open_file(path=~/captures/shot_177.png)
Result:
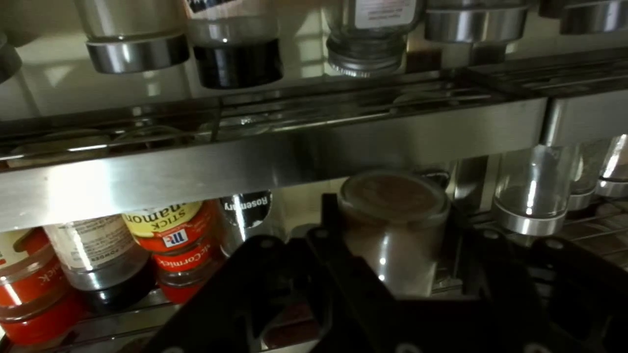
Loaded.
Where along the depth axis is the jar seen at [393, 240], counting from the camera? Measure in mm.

137 mm, roughly.

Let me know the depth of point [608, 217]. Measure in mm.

300 mm or so.

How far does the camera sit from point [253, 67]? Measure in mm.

It's 172 mm away.

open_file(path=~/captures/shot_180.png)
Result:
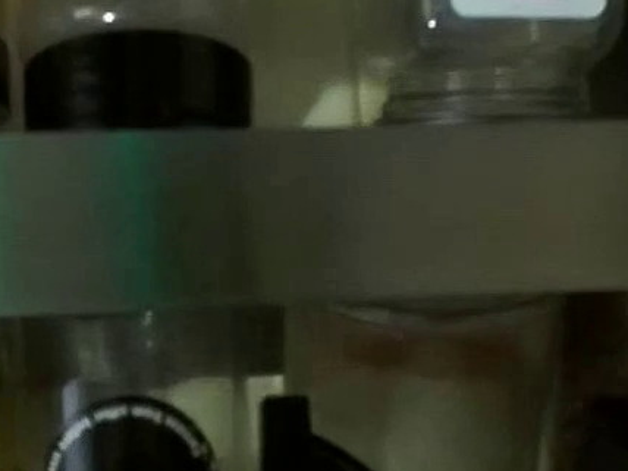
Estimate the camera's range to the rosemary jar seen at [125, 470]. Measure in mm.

166 mm from the camera.

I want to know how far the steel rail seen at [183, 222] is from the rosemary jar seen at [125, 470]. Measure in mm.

Best guess: 46 mm.

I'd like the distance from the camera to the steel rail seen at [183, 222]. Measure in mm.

The depth is 145 mm.

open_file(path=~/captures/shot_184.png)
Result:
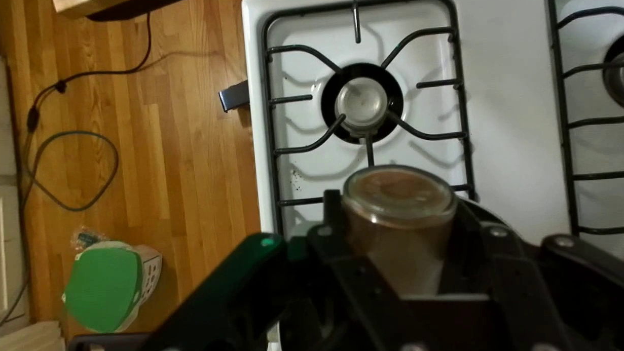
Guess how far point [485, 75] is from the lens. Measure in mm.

It's about 435 mm away.

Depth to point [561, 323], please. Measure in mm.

The depth is 76 mm.

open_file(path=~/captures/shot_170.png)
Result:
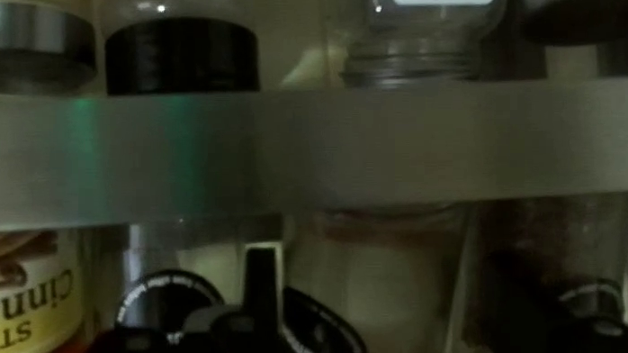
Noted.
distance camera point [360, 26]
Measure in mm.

Point [360, 26] sits about 194 mm away.

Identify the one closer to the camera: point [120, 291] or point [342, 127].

Point [342, 127] is in front.

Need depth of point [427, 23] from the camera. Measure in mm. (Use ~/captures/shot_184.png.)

Somewhere near 449 mm.

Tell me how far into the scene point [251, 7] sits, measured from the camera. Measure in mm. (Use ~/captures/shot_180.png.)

Looks like 247 mm.

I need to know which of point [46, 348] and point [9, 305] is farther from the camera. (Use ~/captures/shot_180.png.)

Point [46, 348] is the more distant one.

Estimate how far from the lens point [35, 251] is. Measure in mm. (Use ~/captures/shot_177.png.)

It's 195 mm away.

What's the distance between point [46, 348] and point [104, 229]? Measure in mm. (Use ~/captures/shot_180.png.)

Best guess: 39 mm.

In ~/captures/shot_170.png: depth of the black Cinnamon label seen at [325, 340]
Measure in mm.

Around 144 mm.

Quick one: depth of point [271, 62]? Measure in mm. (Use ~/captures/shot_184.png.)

About 469 mm.

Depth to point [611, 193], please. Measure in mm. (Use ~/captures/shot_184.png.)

416 mm or so.

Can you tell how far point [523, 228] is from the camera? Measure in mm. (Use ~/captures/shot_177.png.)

It's roughly 236 mm from the lens.

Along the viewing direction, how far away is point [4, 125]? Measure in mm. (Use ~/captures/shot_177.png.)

Somewhere near 200 mm.

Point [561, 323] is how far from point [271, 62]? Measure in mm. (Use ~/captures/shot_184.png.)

441 mm

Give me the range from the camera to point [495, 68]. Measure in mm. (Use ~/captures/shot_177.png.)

Somewhere near 243 mm.

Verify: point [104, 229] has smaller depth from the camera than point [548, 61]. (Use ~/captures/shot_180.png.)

yes

